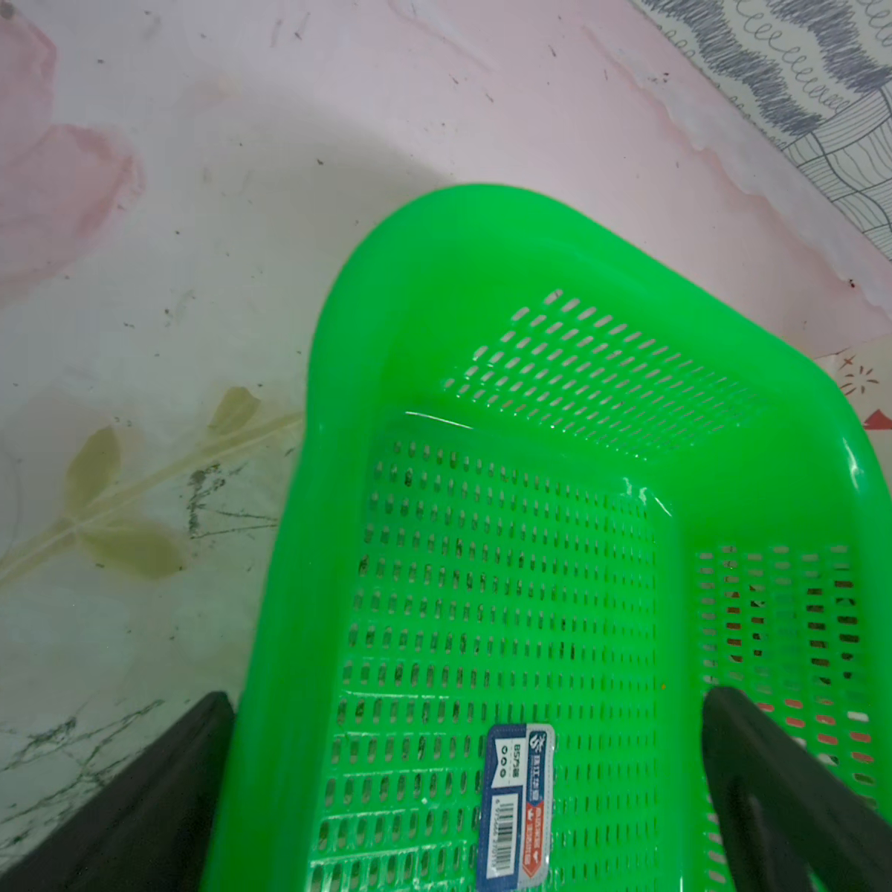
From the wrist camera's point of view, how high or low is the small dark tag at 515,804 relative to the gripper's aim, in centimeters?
11.9 centimetres down
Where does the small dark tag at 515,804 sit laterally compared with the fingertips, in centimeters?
1.7 centimetres right
